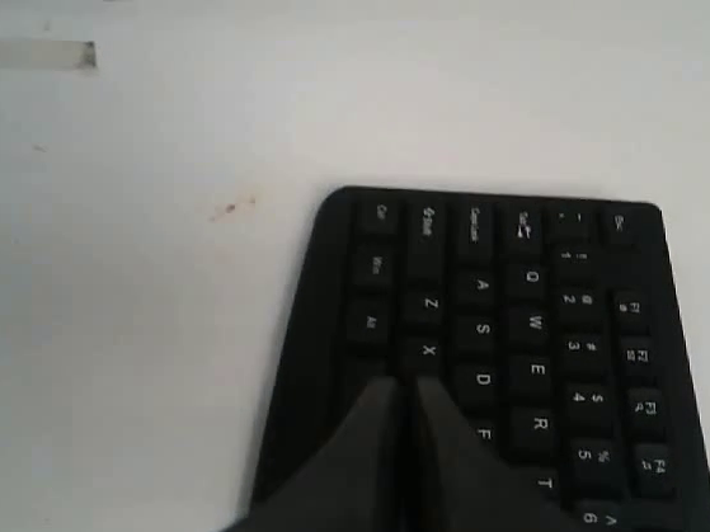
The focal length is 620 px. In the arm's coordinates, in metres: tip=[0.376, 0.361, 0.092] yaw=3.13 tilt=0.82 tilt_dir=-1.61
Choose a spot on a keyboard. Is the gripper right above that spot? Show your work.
Keyboard: pixel (531, 301)
Where the gripper would land: (383, 515)
Error right in the picture ≈ 0.053 m
Error up in the picture ≈ 0.074 m
Picture right, in the arm's axes = (cos(yaw), sin(yaw)) = (cos(3.13), sin(3.13)) = (-1.000, 0.012)
Picture up, in the arm's axes = (-sin(yaw), cos(yaw)) = (-0.012, -1.000)
Move = error right × picture right + error up × picture up = 0.053 × (-1.000, 0.012) + 0.074 × (-0.012, -1.000) = (-0.054, -0.073) m
New position = tip + move = (0.376, 0.361) + (-0.054, -0.073) = (0.322, 0.288) m
Distance to move = √((-0.054)² + (-0.073)²) = 0.091 m
Lined up (within 0.02 m)? 0.091 ≥ 0.02, so no
